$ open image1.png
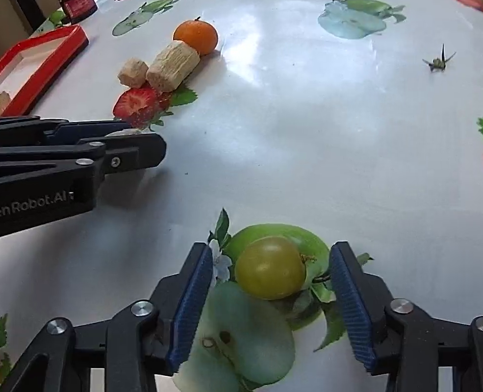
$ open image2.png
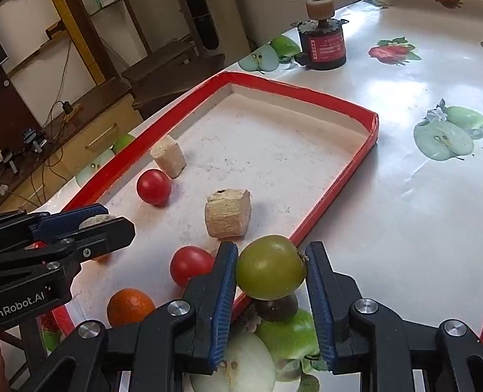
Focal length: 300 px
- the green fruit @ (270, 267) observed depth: 10.7 centimeters
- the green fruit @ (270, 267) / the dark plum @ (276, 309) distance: 7.0 centimeters
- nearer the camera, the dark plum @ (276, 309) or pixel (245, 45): the dark plum @ (276, 309)
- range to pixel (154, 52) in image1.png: 25.5 centimeters
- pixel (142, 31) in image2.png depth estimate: 170.2 centimeters
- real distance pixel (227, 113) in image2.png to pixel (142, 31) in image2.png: 180.9 centimeters
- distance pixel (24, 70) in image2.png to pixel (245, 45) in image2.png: 156.5 centimeters
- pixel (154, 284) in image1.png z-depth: 13.8 centimeters
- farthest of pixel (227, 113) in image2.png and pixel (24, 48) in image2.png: pixel (24, 48) in image2.png
